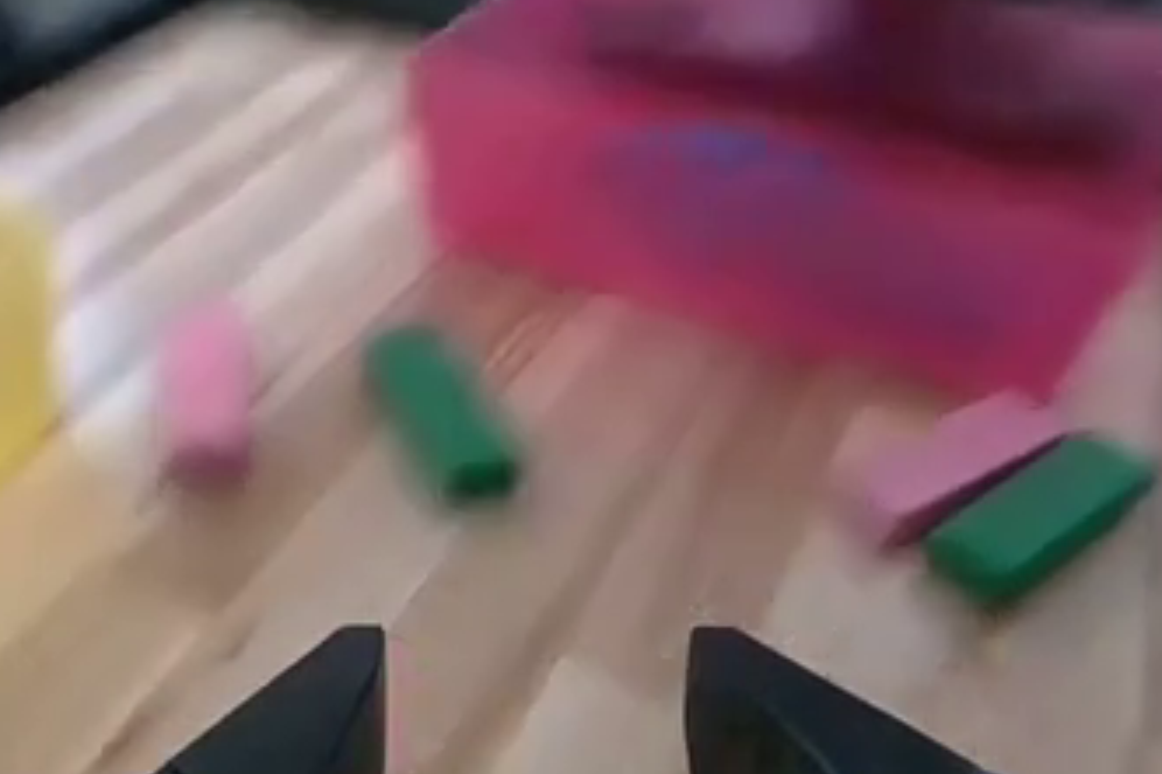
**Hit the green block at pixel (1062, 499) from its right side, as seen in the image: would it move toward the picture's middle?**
yes

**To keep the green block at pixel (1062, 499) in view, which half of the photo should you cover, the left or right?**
left

